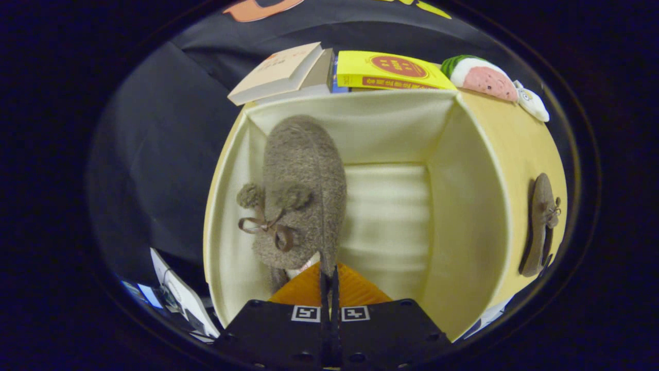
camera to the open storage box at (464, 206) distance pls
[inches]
Estimated at 4.4 in.
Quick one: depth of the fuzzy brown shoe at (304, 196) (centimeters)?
11.6 cm, roughly.
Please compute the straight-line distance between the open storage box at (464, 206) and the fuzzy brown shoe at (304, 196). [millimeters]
I get 137 mm.
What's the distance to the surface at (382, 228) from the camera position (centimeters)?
About 21.1 cm from the camera.
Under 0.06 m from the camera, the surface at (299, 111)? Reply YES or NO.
NO
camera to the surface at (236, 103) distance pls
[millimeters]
Looks like 269 mm.
